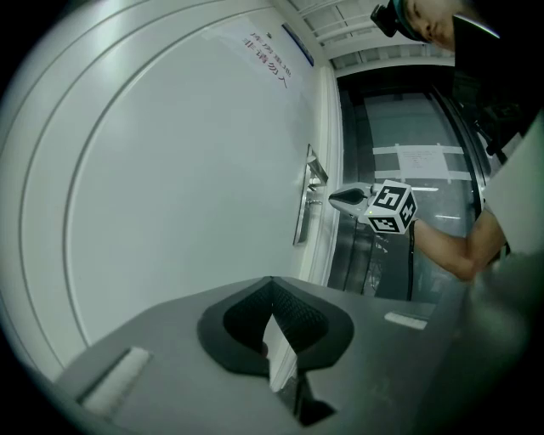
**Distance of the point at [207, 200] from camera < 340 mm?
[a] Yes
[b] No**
a

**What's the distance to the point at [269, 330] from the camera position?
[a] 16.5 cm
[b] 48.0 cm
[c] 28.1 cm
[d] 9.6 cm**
c

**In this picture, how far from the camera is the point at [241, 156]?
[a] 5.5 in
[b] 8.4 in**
b

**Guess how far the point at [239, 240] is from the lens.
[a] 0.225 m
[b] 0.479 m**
a

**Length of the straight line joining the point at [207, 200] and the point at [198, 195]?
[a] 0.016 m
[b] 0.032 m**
a

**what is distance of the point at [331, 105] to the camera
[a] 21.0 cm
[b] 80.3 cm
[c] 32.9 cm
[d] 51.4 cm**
d

